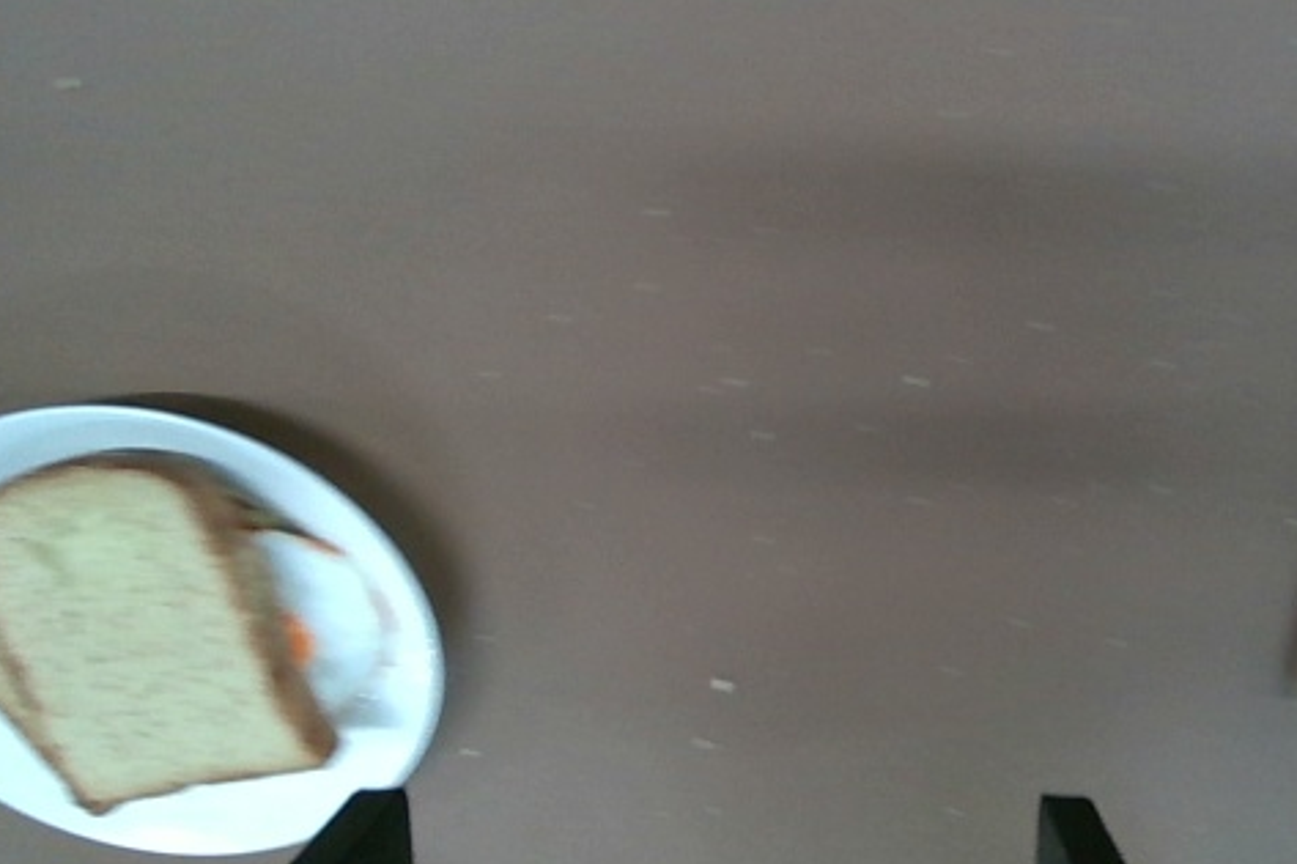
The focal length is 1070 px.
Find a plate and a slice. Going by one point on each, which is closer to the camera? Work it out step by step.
Plate: pixel (259, 813), depth ≈ 48.4 cm
Slice: pixel (124, 593), depth ≈ 40.1 cm
Compare the depths: 40.1 < 48.4
Closer: slice
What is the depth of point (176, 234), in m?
0.397
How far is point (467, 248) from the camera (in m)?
0.406
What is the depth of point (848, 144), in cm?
39.9
